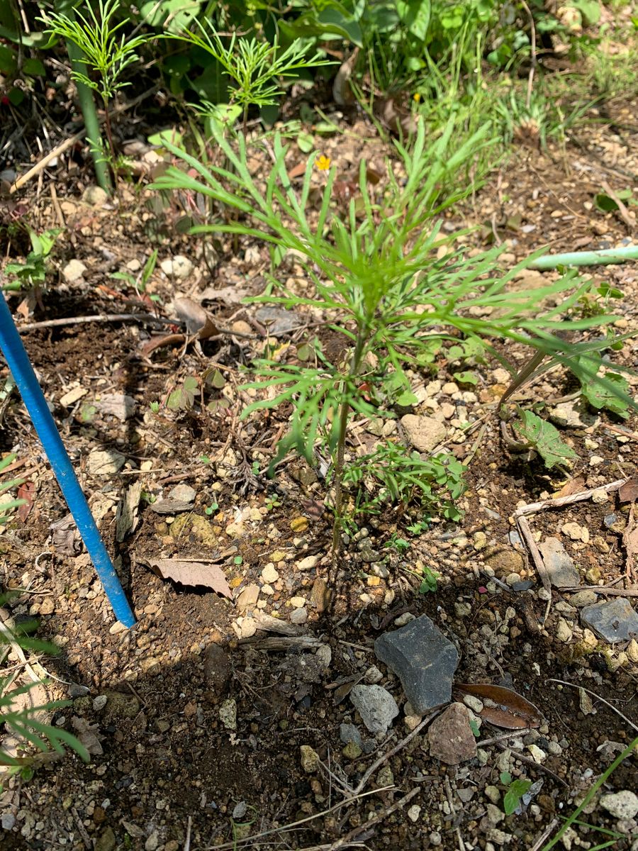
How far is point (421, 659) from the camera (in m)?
0.290
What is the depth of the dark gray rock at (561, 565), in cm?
32.3
